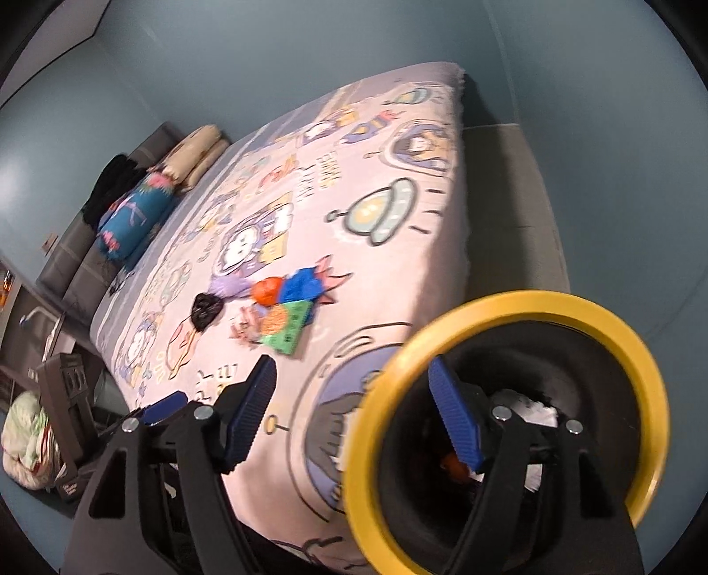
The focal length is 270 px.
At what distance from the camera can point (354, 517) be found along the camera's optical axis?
154 mm

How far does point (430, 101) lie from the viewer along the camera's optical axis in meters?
0.664

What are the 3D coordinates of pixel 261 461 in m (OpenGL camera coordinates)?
(-0.119, -0.223, -0.283)

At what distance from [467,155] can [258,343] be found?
1.322m

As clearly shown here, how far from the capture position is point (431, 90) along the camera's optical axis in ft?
2.331

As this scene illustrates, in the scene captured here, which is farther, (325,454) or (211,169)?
(211,169)

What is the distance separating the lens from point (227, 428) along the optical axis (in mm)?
74

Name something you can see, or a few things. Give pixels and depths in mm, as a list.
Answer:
- bin [509, 305]: 200 mm

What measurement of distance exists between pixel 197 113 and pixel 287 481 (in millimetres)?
2529

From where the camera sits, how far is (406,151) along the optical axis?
0.532 m

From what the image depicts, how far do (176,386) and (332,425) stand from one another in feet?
1.259

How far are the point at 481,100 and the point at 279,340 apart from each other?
1615mm

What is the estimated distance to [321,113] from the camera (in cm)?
108.4

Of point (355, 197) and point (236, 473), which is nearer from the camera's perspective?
point (236, 473)

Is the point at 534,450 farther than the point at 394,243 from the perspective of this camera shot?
No

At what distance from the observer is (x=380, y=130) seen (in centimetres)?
64.7

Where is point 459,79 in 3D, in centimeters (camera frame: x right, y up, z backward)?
(50.0, 98.3, -93.3)

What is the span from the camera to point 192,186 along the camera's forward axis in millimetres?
1571
